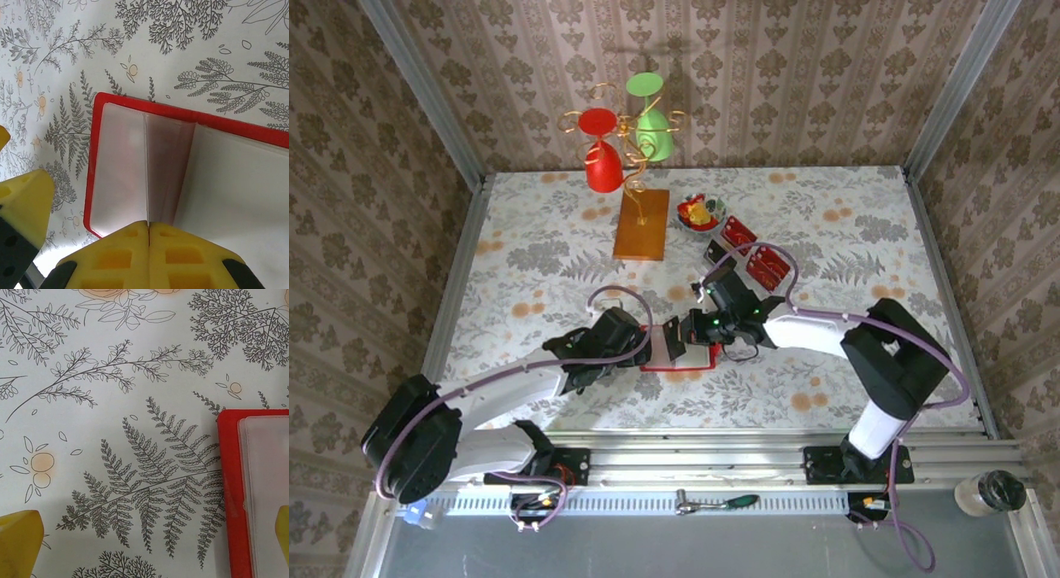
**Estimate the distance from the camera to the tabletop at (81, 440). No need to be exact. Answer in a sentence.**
Its depth is about 14 centimeters.

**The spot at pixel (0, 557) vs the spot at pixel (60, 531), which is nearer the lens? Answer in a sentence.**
It looks like the spot at pixel (0, 557) is nearer.

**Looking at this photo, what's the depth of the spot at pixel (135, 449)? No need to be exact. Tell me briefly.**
Looks like 14 centimeters.

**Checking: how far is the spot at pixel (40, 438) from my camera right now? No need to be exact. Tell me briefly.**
Looks like 14 centimeters.

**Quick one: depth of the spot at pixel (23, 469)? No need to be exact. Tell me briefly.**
Roughly 13 centimeters.

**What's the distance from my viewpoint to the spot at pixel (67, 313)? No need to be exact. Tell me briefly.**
About 15 centimeters.

